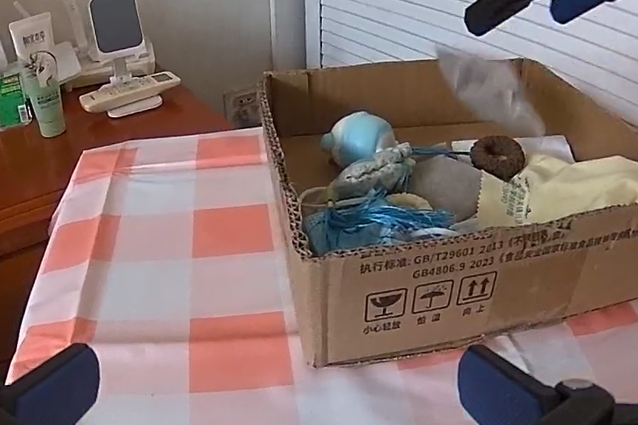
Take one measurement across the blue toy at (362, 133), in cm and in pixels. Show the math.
Real span: about 4.7 cm
Endpoints: (328, 150), (387, 122)
Apparent span = sqrt((387 - 328)^2 + (150 - 122)^2) = 65 px
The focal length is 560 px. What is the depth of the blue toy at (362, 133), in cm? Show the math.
Distance from the camera = focal length * real span / apparent span = 560 * 4.7 / 65 = 40.5 cm
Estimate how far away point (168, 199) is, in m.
0.418
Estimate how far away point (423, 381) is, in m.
0.271
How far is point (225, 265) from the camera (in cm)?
35.6
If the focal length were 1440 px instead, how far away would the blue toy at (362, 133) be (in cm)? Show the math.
Distance from the camera = focal length * real span / apparent span = 1440 * 4.7 / 65 = 104.1 cm
